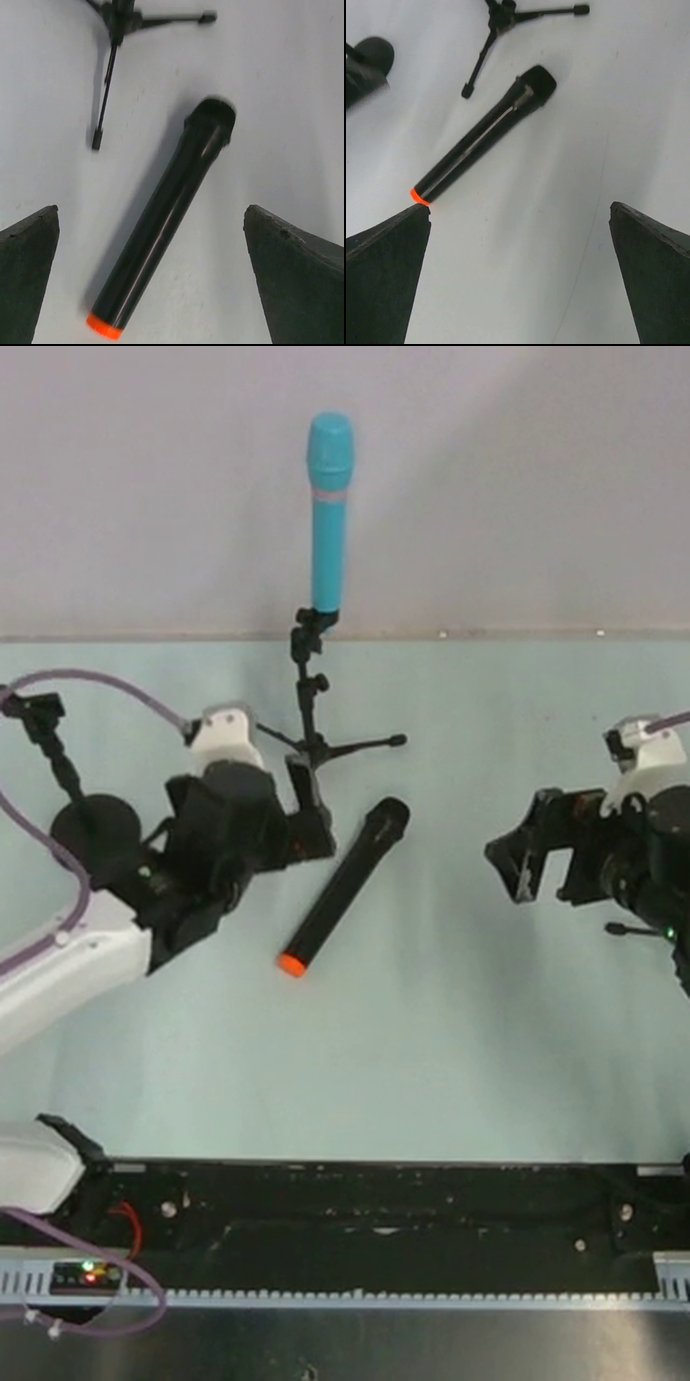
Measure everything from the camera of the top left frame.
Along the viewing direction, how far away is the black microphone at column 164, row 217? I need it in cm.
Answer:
Roughly 28.3 cm from the viewpoint.
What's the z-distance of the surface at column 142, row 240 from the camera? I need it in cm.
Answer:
27.6 cm or so.
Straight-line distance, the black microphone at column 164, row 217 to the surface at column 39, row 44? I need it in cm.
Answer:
My estimate is 20.8 cm.
